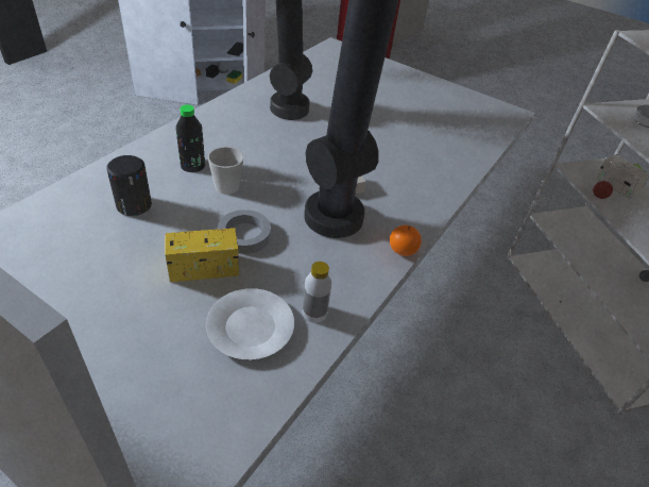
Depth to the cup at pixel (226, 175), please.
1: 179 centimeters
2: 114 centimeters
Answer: 2
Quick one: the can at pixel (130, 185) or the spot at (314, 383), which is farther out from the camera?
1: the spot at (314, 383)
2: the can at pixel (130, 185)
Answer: 2
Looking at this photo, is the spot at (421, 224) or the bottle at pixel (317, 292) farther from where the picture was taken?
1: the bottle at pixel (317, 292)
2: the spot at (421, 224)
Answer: 2
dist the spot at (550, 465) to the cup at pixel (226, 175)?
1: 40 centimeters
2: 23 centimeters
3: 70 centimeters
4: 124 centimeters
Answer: 4
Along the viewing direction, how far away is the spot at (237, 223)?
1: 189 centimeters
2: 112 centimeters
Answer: 2
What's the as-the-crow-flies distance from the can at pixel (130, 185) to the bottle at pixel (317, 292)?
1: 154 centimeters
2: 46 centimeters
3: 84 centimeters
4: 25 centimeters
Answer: 2
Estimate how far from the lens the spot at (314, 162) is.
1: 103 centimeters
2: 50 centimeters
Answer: 1
